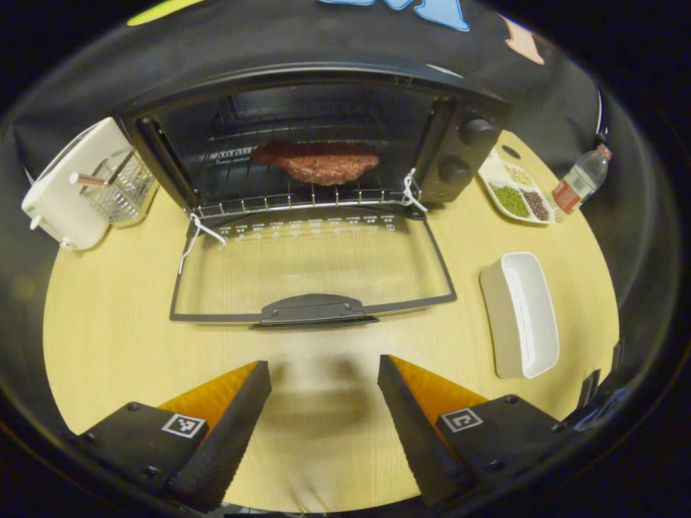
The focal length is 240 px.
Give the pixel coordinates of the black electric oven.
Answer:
(317,129)

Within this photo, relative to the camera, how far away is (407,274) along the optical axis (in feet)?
0.830

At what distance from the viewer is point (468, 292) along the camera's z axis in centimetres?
24.9

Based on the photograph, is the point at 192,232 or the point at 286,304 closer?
the point at 286,304

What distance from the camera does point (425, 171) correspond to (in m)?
0.229

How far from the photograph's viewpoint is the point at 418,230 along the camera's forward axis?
0.282 meters

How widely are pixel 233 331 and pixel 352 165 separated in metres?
0.219

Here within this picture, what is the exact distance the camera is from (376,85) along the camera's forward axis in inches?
5.15

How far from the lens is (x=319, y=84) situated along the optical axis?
12.6 cm

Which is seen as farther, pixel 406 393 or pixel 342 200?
pixel 342 200

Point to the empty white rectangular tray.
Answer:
(521,315)

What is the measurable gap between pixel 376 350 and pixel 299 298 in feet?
0.310

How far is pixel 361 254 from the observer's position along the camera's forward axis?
0.261 meters

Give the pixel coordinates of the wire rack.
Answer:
(302, 203)

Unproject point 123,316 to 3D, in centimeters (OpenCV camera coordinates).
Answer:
(-28.0, 8.5, 19.8)

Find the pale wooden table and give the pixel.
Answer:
[113, 338]

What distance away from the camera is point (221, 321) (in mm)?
177

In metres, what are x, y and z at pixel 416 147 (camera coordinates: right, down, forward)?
(0.076, -0.129, 0.214)

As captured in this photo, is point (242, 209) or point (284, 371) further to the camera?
point (242, 209)

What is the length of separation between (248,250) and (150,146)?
0.167 metres

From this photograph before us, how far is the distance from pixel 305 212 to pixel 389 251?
0.113m
